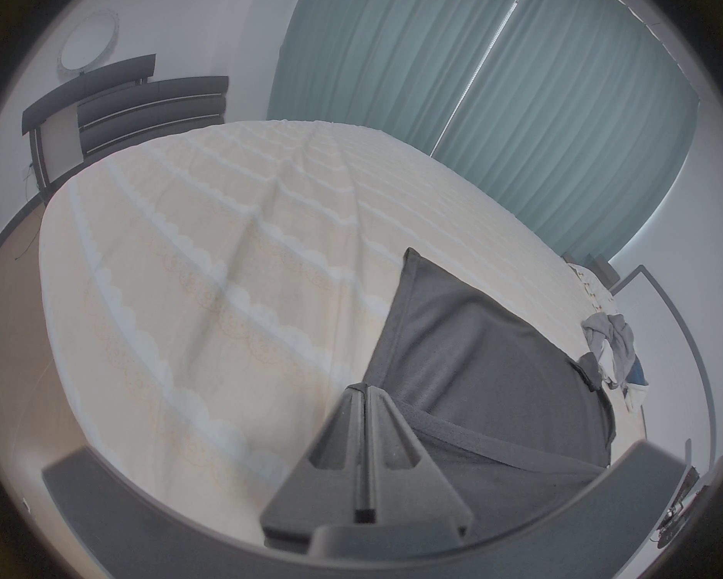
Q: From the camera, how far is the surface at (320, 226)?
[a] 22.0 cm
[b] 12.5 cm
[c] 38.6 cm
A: [a]
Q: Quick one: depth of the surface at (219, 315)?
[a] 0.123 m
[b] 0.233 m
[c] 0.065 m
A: [a]
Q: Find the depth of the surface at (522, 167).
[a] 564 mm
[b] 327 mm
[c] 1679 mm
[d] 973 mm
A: [d]
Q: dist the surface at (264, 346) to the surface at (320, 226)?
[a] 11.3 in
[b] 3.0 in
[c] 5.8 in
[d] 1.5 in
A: [c]
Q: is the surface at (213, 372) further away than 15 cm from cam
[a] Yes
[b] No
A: [b]
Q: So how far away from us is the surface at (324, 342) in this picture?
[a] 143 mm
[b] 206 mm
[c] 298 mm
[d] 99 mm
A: [a]
